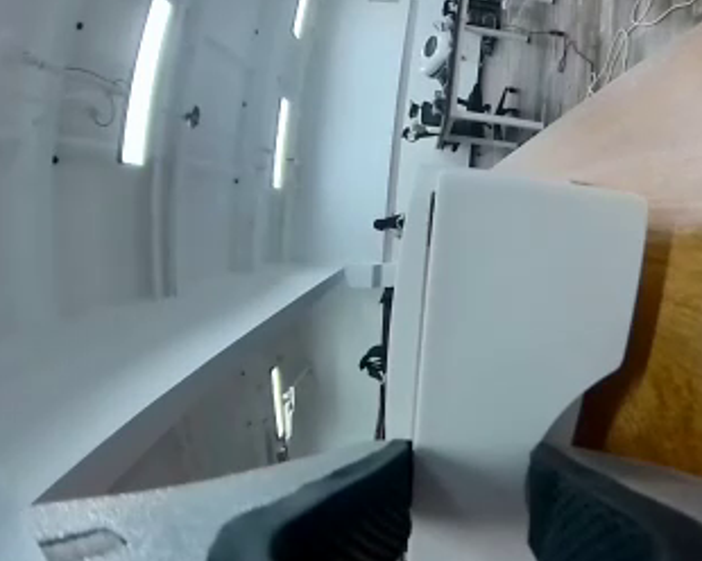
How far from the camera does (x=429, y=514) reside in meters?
0.098

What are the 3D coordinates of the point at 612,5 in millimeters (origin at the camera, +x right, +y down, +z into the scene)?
(1249, -1505, 1136)

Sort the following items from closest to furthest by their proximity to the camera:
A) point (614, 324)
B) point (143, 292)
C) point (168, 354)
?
point (614, 324) → point (168, 354) → point (143, 292)

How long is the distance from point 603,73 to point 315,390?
566.5 cm

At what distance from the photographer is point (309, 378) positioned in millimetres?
5741

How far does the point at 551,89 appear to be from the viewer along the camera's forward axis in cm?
207.8

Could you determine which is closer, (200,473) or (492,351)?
(492,351)

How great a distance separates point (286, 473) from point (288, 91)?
6610 mm

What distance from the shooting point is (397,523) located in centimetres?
8.9

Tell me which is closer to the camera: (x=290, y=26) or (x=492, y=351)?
(x=492, y=351)

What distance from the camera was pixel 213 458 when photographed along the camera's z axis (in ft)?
14.289

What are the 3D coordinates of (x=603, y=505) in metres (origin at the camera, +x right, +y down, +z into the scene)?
(0.051, 0.051, 0.052)

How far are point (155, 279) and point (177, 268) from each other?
1.174 feet

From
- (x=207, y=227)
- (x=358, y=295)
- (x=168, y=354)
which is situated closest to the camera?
(x=168, y=354)

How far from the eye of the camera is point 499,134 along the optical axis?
3.369 meters

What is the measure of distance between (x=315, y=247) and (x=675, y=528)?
605.6 cm

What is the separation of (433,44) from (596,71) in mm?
1490

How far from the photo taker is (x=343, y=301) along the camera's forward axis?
5712 millimetres

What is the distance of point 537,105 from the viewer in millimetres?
2380

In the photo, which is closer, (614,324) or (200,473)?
(614,324)

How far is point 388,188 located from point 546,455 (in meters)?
6.000

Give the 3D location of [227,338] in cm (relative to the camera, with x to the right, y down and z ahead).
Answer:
(-101.7, 46.2, 286.2)

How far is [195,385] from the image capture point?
231.2 centimetres
